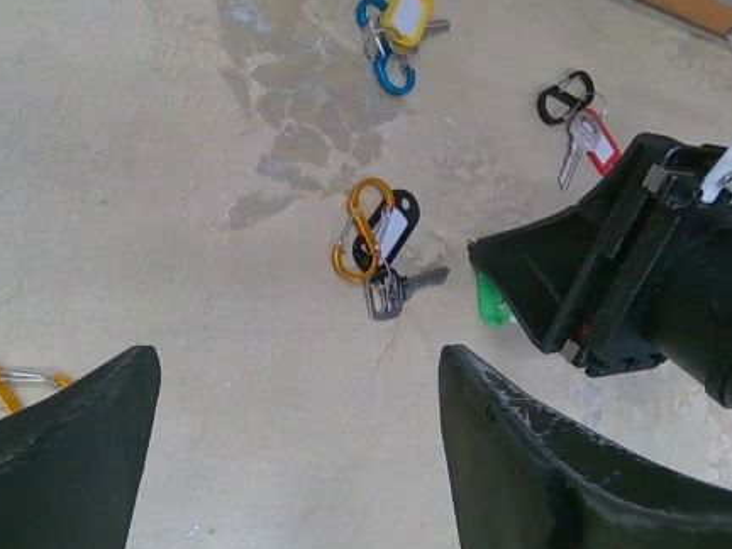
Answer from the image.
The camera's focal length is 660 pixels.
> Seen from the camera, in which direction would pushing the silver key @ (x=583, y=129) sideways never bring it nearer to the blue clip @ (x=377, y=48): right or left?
right
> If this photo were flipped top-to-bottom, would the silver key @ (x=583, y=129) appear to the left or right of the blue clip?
right
